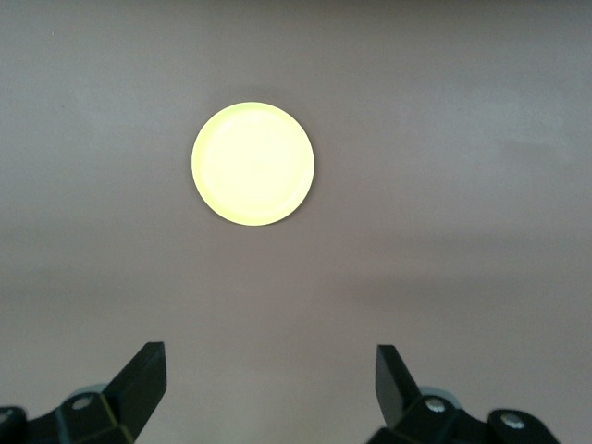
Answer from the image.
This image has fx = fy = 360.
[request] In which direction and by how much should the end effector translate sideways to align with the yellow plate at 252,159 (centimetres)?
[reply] 5.7 cm to the left
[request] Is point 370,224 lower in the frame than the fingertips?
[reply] no
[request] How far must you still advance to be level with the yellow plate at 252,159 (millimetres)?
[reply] 407 mm
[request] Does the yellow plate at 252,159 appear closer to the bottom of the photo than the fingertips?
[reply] no
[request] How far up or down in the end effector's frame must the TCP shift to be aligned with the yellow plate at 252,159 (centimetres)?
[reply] 11.2 cm up
